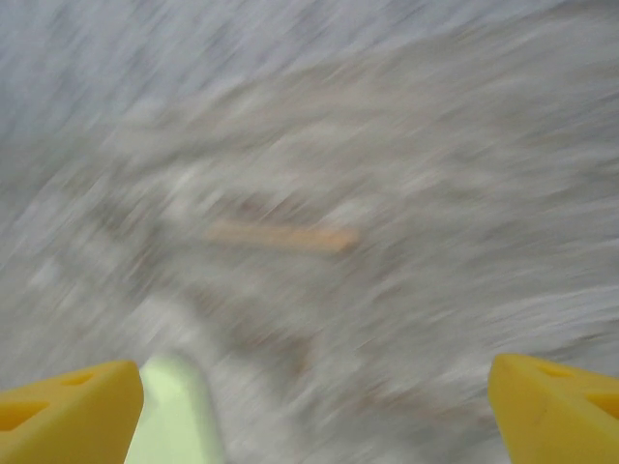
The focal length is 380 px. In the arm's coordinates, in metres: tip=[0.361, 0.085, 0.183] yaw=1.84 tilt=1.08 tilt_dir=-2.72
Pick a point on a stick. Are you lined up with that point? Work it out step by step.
Stick: pixel (280, 237)
Where the gripper would land if lowered vertically: (391, 447)
Error right in the image ≈ -0.073 m
Error up in the image ≈ 0.163 m
Image right, in the arm's axes = (cos(yaw), sin(yaw)) = (cos(1.84), sin(1.84)) = (-0.266, 0.964)
Image up, in the arm's axes = (-sin(yaw), cos(yaw)) = (-0.964, -0.266)
Move = error right × image right + error up × image up = -0.073 × (-0.266, 0.964) + 0.163 × (-0.964, -0.266) = (-0.138, -0.114) m
Target = tip + move = (0.361, 0.085) + (-0.138, -0.114) = (0.223, -0.029) m
Length of the move = √((-0.138)² + (-0.114)²) = 0.179 m
Lined up (within 0.02 m)? 0.179 ≥ 0.02, so no
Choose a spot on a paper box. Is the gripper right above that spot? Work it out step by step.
Paper box: pixel (174, 416)
Where the gripper would land if lowered vertically: (391, 447)
Error right in the image ≈ -0.151 m
Error up in the image ≈ 0.026 m
Image right, in the arm's axes = (cos(yaw), sin(yaw)) = (cos(1.84), sin(1.84)) = (-0.266, 0.964)
Image up, in the arm's axes = (-sin(yaw), cos(yaw)) = (-0.964, -0.266)
Move = error right × image right + error up × image up = -0.151 × (-0.266, 0.964) + 0.026 × (-0.964, -0.266) = (0.015, -0.152) m
Target = tip + move = (0.361, 0.085) + (0.015, -0.152) = (0.376, -0.067) m
Length of the move = √(0.015² + (-0.152)²) = 0.153 m
Lined up (within 0.02 m)? 0.153 ≥ 0.02, so no
